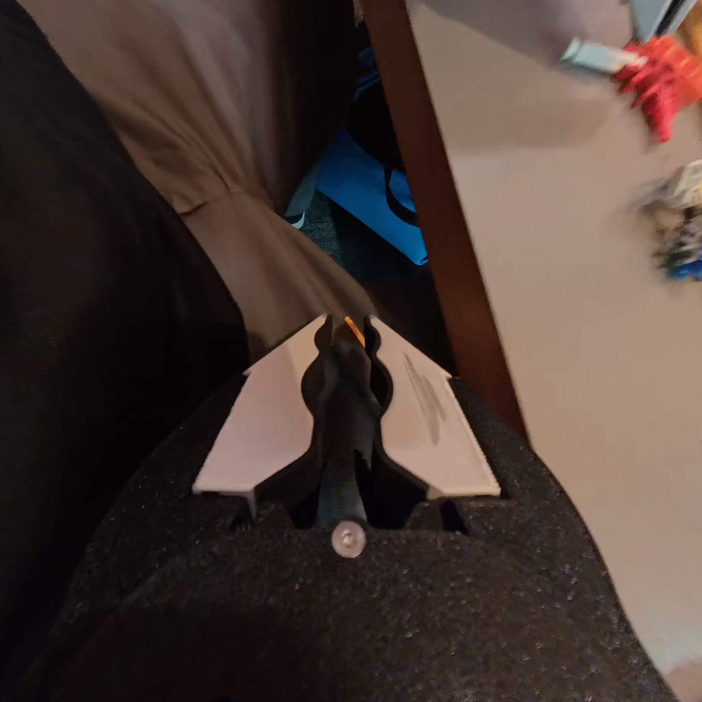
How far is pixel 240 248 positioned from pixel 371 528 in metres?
0.184

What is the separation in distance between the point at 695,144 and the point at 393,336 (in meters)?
0.151

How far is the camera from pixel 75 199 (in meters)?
0.079

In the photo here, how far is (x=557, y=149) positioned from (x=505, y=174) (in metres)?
0.026

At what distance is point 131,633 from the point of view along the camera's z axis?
4.1 centimetres

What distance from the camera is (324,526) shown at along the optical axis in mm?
170

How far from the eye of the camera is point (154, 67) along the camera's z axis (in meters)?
0.189

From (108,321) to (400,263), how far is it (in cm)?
84.6

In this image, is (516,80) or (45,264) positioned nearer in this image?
(45,264)

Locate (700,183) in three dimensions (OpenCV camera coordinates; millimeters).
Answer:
(122, -58, 103)

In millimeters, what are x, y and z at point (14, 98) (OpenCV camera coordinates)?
(-95, -71, 83)

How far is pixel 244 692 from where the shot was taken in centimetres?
3.7

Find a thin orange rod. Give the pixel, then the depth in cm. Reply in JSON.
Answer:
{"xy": [355, 331], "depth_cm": 18.2}

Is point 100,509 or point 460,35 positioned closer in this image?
point 100,509

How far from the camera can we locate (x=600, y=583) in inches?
1.96

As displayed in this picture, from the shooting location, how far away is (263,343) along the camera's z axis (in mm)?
174

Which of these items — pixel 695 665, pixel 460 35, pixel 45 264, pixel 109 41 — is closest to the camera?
pixel 45 264

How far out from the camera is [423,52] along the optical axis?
0.361ft
